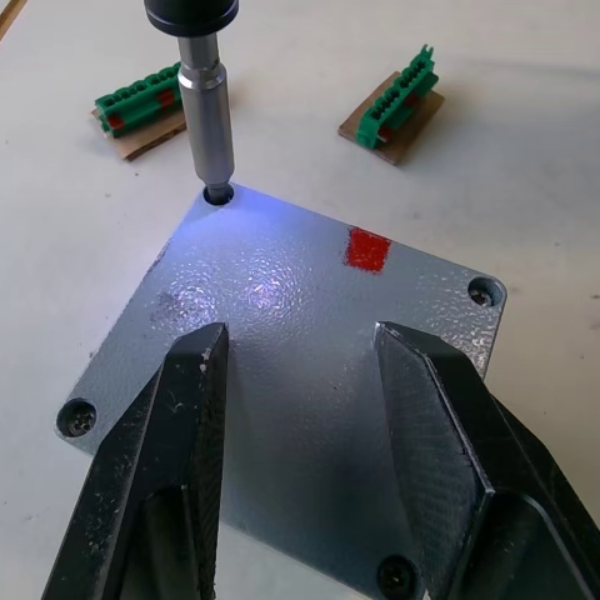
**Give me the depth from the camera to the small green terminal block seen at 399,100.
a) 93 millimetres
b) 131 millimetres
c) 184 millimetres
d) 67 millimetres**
c) 184 millimetres

